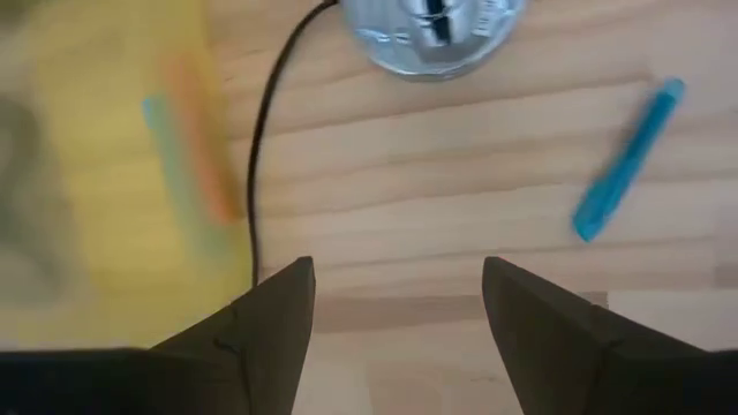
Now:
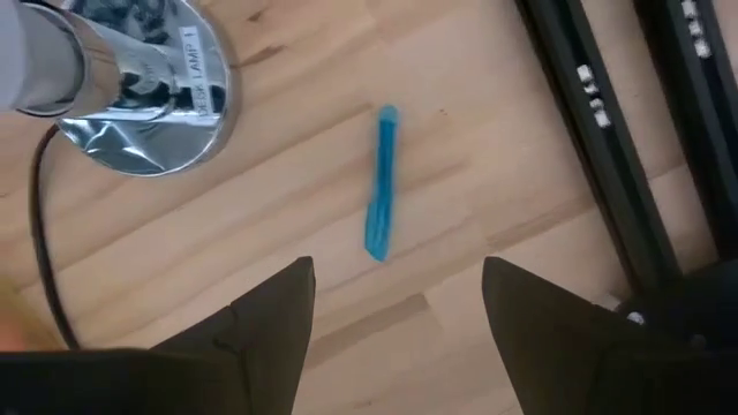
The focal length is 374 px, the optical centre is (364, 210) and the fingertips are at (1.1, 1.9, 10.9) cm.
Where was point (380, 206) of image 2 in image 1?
[614, 186]
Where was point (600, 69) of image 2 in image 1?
out of view
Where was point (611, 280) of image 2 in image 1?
out of view
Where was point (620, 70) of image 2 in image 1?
out of view
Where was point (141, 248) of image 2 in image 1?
[347, 141]
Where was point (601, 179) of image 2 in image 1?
out of view
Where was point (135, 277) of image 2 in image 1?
[330, 166]
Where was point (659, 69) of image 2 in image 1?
out of view
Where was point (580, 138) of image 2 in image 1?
out of view
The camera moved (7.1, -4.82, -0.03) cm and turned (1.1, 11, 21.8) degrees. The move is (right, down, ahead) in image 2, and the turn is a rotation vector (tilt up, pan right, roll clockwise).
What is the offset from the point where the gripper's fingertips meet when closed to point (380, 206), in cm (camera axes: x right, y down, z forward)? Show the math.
In image 1: (614, 186)
Lens distortion: small
With the camera's turn undone = (614, 186) rotated by (-1.1, -11, -21.8) degrees = (500, 125)
Shift in x = 500 - 380 = 120 px
Pixels from centre = 500 - 364 = 136 px
Depth = (focal length × move right - pixels from centre × move ahead) / shift = (374 × 7.1 - 136 × (-0.03)) / 120 = (2655.4 - (-4.08)) / 120 = 2659.48 / 120 = 22.2 cm
Right of the camera = (x - centre x) × depth / focal length = (380 - 364) × 22.2 / 374 = 0.9 cm
Down from the camera = (y - centre y) × depth / focal length = (206 - 210) × 22.2 / 374 = -0.2 cm
Offset = (right, down, depth) - fingertips = (0.9, -0.2, 22.2) - (1.1, 1.9, 10.9) = (-0.2, -2.1, 11.3) cm
Is that point where the fingertips would close? no
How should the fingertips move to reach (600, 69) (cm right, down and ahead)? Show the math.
In image 1: out of view, so can't triangulate
Estimated depth ≈ 19.1 cm
Right of the camera ≈ 12.2 cm
Down from the camera ≈ -7.3 cm
Offset = (right, down, depth) - fingertips = (12.2, -7.3, 19.1) - (1.1, 1.9, 10.9) = (11.1, -9.2, 8.2) cm
Is that point where the fingertips would close? no
